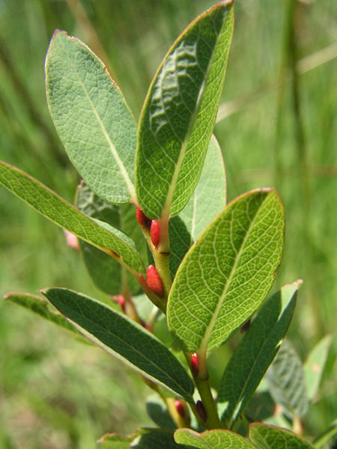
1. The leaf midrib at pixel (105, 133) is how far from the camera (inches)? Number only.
4.9
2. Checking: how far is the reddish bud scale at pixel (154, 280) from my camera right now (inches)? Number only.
4.8
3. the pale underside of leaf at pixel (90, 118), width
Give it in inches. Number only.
0.5
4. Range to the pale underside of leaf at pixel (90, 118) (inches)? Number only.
4.9
